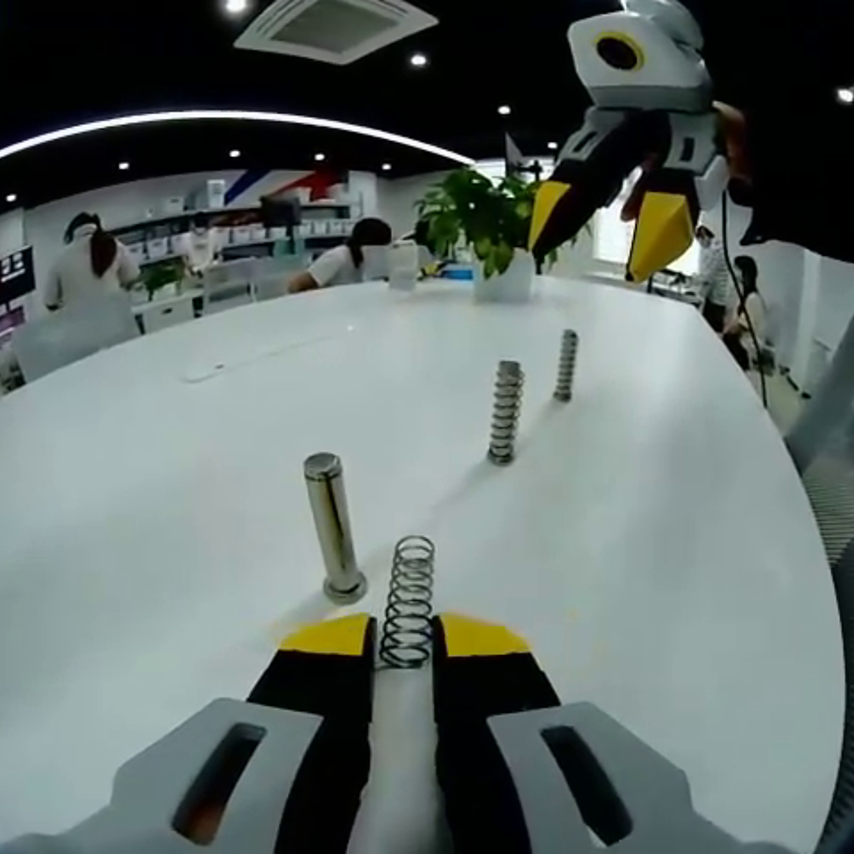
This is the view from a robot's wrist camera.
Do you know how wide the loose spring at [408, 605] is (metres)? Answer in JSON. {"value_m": 0.016}
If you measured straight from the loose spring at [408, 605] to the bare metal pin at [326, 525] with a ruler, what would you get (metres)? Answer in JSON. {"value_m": 0.044}
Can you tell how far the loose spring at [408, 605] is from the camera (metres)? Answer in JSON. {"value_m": 0.128}
